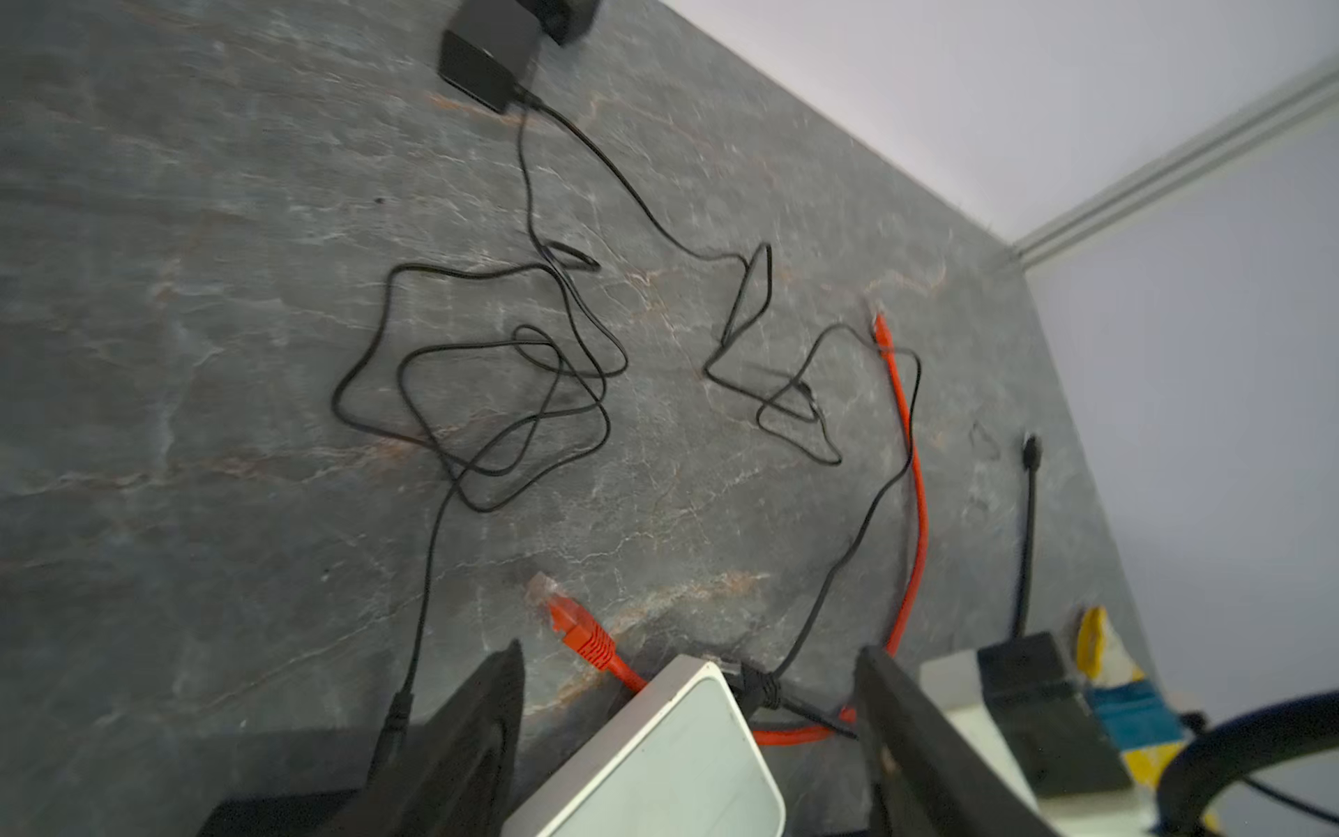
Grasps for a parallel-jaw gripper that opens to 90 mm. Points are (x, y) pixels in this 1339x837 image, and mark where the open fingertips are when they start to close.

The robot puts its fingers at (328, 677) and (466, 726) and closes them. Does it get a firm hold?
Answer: Yes

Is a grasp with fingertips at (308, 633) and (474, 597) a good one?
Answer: No

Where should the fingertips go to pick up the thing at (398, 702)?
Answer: [[351, 696], [446, 709]]

